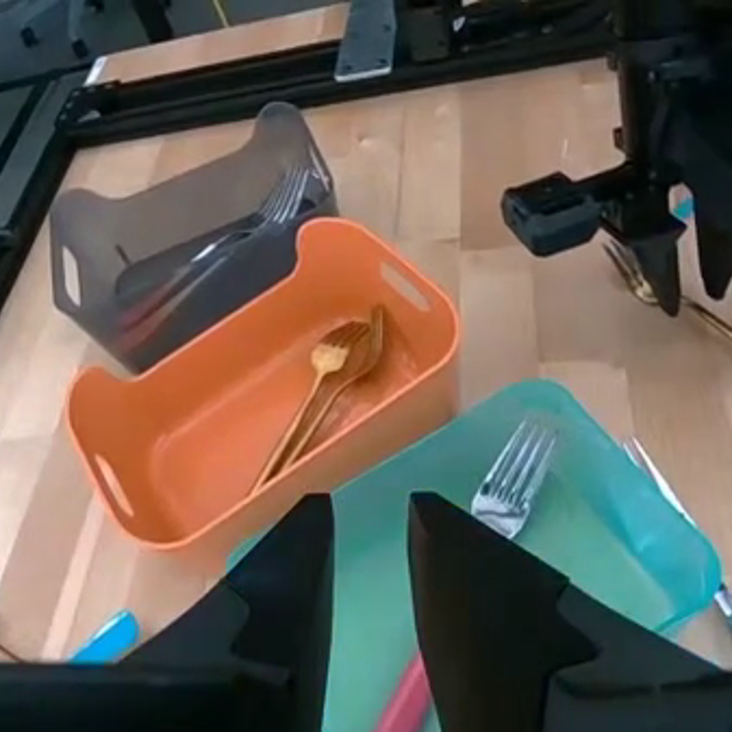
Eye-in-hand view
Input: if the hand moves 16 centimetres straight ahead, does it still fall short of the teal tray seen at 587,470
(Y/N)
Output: Y.
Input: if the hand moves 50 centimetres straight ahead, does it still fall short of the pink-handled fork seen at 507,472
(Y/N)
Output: N.
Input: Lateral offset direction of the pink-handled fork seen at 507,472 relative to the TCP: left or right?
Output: Right.
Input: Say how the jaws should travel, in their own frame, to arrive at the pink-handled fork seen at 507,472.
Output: Right: 9.5 centimetres / down: 10.5 centimetres / forward: 23.2 centimetres.
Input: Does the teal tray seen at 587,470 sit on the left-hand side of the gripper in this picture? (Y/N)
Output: N.
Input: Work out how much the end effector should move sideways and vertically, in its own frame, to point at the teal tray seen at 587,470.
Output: Right: 12.9 centimetres / down: 9.5 centimetres.
